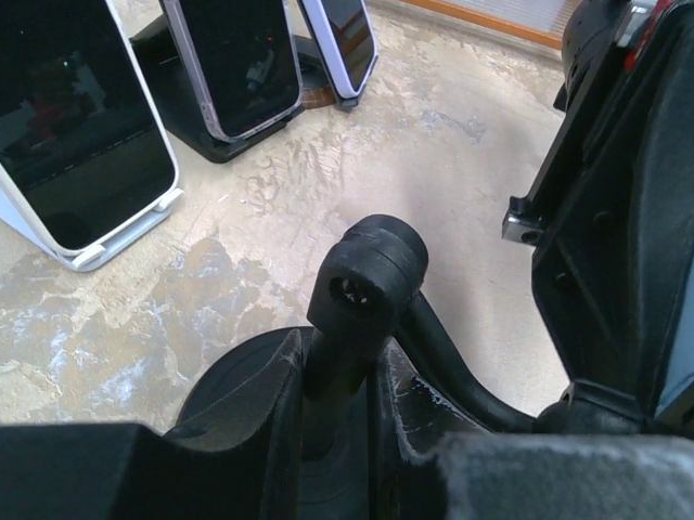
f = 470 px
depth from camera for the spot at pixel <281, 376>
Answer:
About 10.1 cm
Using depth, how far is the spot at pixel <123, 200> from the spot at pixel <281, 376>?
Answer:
About 17.5 cm
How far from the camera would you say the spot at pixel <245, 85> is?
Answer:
About 28.1 cm
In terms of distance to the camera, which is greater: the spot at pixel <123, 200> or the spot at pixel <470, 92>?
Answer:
The spot at pixel <470, 92>
